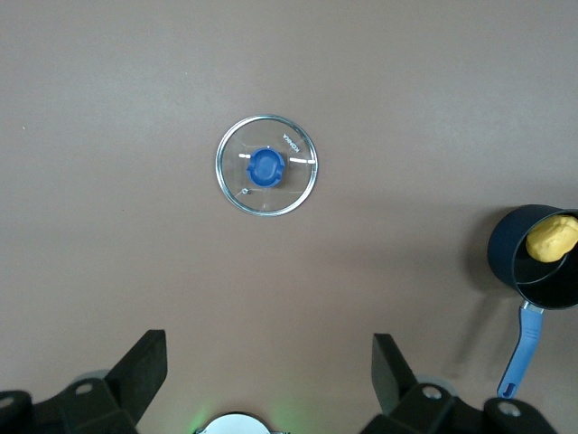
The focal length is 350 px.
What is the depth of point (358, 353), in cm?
67.9
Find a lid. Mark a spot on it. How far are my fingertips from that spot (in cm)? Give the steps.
Where the fingertips would meet: at (269, 353), depth ≈ 16.4 cm
Lid: at (265, 165), depth ≈ 53.3 cm
Ahead = object depth - fingertip depth = 53.3 - 16.4 = 36.9 cm
Right of the fingertips ≈ -2.9 cm
Down from the fingertips ≈ -14.7 cm
Total distance = sqrt(ahead^2 + right^2 + down^2) = sqrt(36.9^2 + (-2.9)^2 + (-14.7)^2) = 39.8 cm
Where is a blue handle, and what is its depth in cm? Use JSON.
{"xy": [530, 314], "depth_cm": 58.5}
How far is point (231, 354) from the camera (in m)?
0.67
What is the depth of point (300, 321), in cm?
66.2
